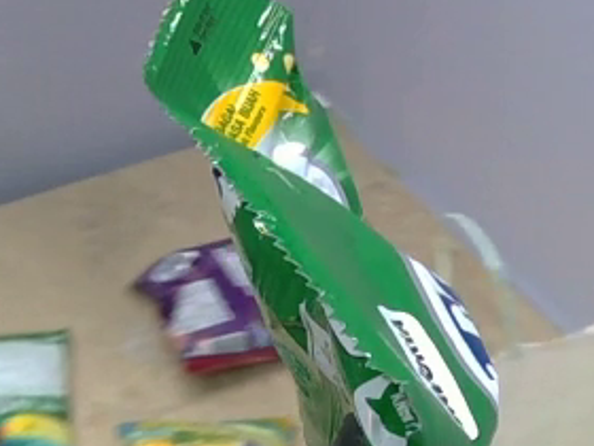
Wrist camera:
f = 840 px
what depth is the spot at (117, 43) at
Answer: 0.879m
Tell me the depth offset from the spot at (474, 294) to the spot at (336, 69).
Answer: 0.194m
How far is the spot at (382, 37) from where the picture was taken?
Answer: 0.919m
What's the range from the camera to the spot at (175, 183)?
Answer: 0.908m
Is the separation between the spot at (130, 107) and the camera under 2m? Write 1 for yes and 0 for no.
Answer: 1
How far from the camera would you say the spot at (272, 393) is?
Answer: 0.708m
